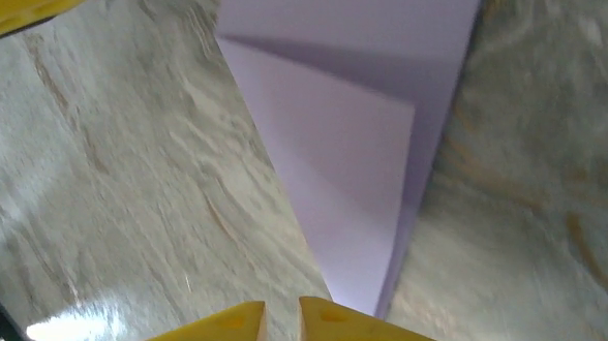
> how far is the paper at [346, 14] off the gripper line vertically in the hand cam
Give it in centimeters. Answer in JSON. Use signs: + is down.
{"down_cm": -6.0}
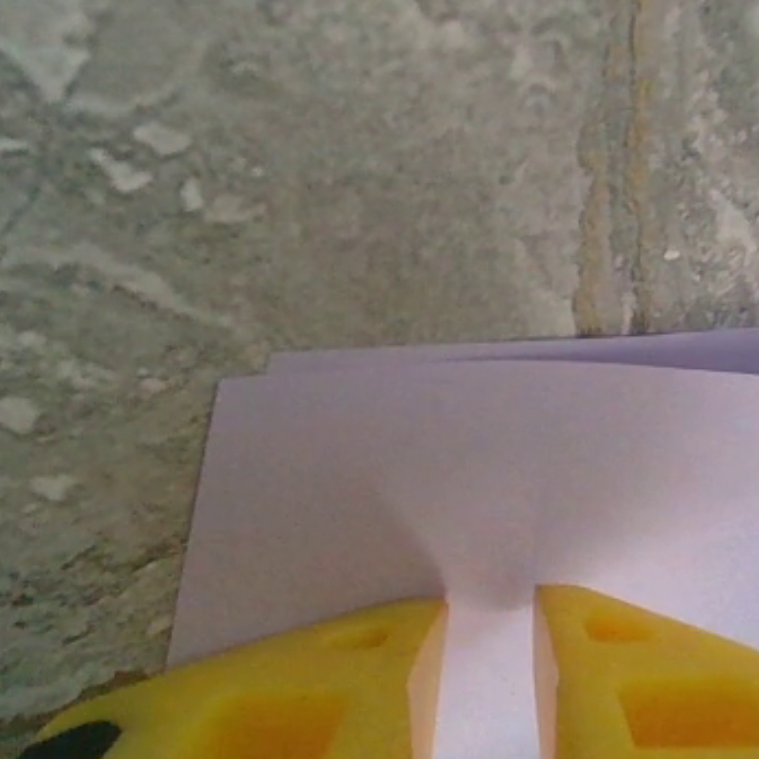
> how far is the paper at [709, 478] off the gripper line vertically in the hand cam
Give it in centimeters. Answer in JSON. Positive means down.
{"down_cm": -0.9}
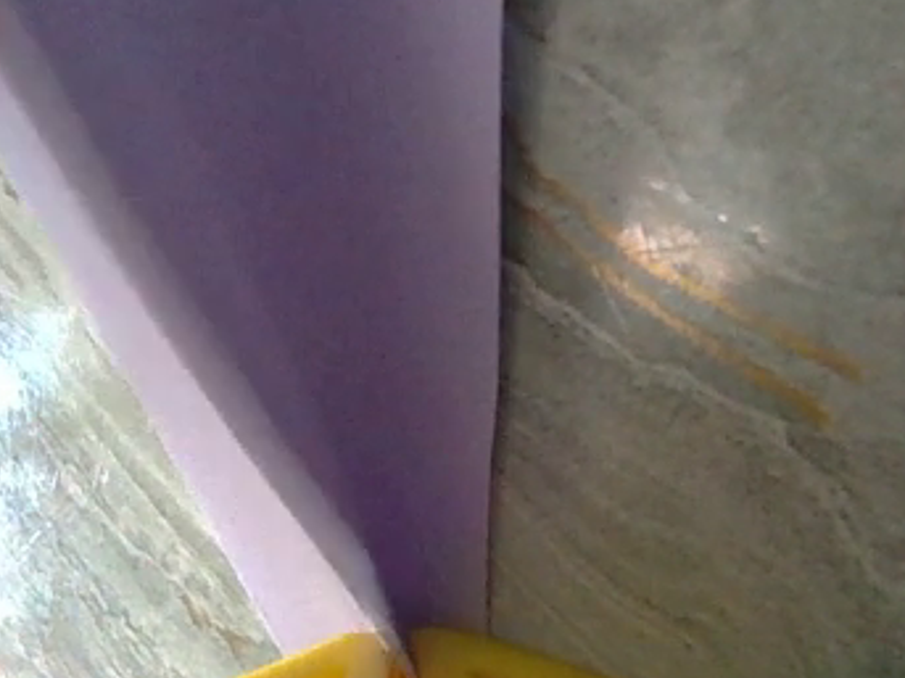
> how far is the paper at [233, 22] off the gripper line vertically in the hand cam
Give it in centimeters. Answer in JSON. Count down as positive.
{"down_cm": -5.9}
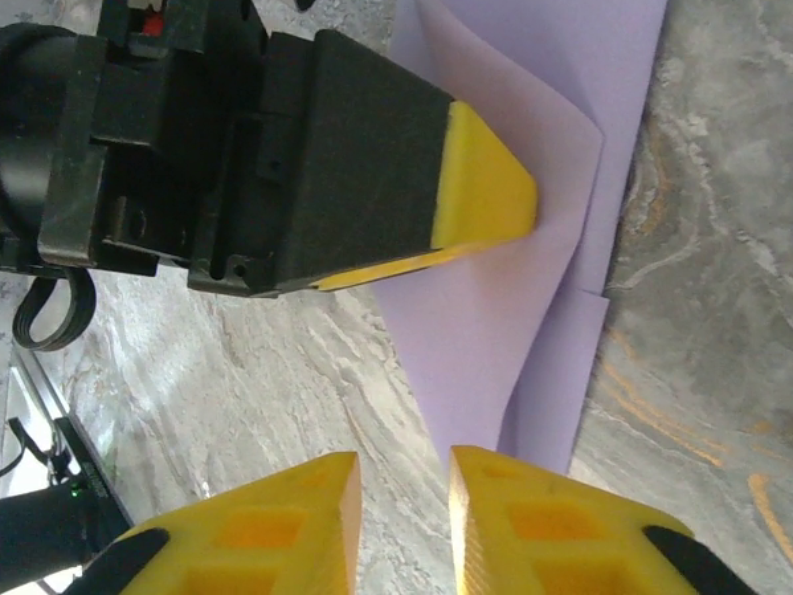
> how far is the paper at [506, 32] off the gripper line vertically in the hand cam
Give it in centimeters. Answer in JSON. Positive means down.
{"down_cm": -7.3}
